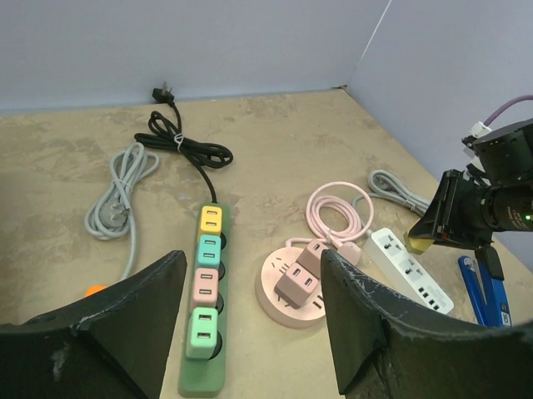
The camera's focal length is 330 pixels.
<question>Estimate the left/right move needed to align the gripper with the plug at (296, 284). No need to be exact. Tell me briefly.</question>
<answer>Maybe 4 cm right.</answer>
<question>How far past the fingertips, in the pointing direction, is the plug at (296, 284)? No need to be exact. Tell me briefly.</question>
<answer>Roughly 10 cm ahead of the tips.</answer>
